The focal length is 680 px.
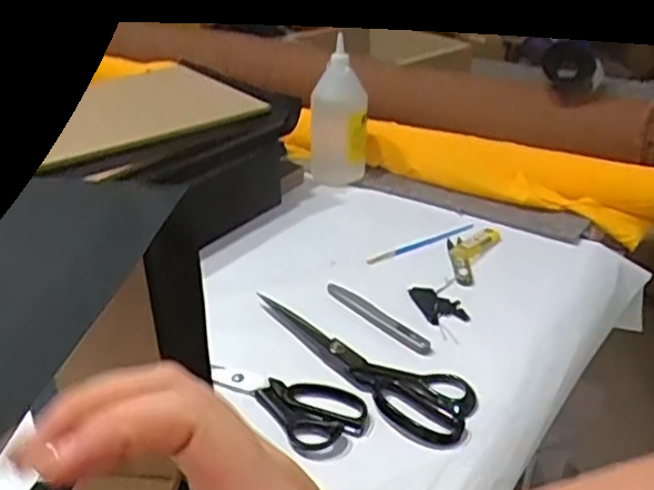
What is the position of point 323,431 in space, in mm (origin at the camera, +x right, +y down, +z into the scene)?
(-3, 153, 556)

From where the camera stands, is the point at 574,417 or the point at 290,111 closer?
the point at 290,111

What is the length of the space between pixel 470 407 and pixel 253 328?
0.767 ft

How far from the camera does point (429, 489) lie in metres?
0.531

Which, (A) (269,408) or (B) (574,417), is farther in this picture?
(B) (574,417)

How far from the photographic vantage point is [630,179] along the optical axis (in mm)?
817

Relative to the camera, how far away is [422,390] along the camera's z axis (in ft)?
1.948

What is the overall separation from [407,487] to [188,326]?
0.730ft

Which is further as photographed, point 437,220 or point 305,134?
point 305,134

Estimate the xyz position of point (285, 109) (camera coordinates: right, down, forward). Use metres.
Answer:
(-0.055, -0.181, 0.905)

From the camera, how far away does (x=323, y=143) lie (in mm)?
979

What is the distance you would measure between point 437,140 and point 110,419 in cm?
81.8

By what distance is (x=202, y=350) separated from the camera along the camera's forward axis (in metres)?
0.454

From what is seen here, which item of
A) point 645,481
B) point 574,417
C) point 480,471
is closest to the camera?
point 645,481

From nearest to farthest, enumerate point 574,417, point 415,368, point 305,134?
point 415,368, point 305,134, point 574,417

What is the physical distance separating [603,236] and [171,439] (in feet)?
2.511

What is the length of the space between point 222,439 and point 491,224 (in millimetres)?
686

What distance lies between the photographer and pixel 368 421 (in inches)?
22.27

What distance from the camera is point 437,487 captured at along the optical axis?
1.745ft

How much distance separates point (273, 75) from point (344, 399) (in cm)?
68.8

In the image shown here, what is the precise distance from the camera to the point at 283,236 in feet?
2.786

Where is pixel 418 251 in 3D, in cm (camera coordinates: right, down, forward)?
(10.6, 0.7, 79.0)

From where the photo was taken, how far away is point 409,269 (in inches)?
30.59
